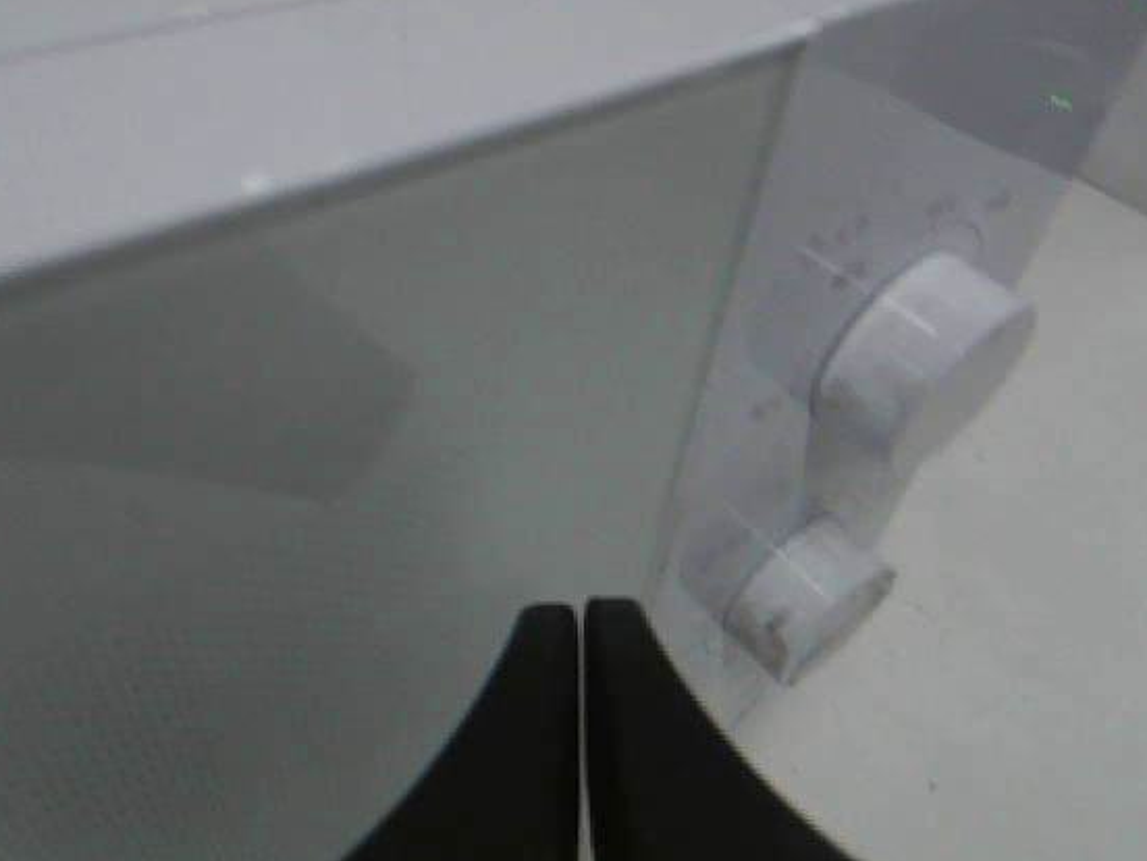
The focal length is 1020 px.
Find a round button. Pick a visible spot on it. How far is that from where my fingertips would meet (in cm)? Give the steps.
Where the fingertips would meet: at (568, 669), depth ~ 12.1 cm
Round button: at (909, 373), depth ~ 16.8 cm
Ahead = object depth - fingertip depth = 16.8 - 12.1 = 4.7 cm
Right of the fingertips ~ 5.6 cm
Down from the fingertips ~ -3.6 cm
Straight-line distance = sqrt(ahead**2 + right**2 + down**2) = sqrt(4.7**2 + 5.6**2 + (-3.6)**2) = 8.1 cm
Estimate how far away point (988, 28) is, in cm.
14.7
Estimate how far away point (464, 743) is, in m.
0.09
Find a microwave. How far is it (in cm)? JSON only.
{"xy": [377, 300], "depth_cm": 9.5}
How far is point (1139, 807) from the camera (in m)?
0.32
